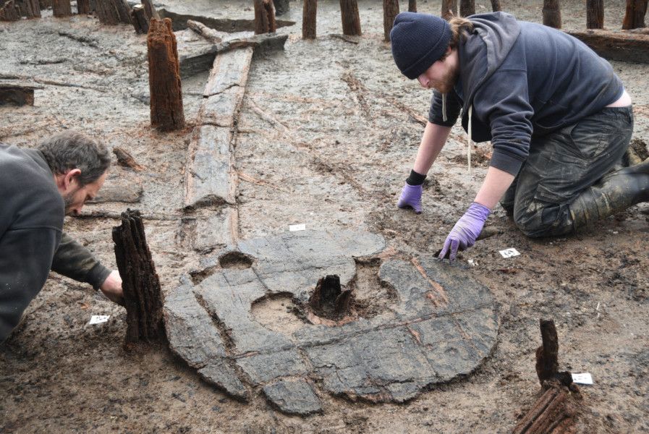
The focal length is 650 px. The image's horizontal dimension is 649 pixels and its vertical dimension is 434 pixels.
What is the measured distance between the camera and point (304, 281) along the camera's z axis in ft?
11.6

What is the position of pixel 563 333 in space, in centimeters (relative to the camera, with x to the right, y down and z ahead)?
(117, 57, 320)

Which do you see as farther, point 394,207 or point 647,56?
point 647,56

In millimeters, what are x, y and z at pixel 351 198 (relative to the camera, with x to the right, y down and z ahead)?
(196, -131, 4648)

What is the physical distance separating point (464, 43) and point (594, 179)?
1223mm

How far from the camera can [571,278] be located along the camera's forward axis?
3631mm

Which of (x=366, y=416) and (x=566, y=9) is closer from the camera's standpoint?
(x=366, y=416)

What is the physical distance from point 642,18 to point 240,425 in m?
6.72

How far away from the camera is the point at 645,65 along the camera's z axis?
6.63 m

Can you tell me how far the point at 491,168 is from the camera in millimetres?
3539

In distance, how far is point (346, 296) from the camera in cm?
328

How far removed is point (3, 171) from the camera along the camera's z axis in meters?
2.55

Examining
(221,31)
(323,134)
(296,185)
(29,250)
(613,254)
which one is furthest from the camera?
(221,31)

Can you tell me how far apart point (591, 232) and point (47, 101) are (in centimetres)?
533

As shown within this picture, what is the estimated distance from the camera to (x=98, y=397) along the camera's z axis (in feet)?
9.40

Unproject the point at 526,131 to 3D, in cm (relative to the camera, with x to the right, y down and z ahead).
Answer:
(107, -46, 347)

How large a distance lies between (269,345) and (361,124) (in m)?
3.26

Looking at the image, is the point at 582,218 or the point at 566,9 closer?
the point at 582,218

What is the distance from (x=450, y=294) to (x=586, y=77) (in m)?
1.53

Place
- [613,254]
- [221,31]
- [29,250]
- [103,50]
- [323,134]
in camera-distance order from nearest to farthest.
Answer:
1. [29,250]
2. [613,254]
3. [323,134]
4. [103,50]
5. [221,31]

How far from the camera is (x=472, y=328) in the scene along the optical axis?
3.21 metres

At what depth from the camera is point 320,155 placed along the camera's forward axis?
538cm

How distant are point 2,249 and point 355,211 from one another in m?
2.41
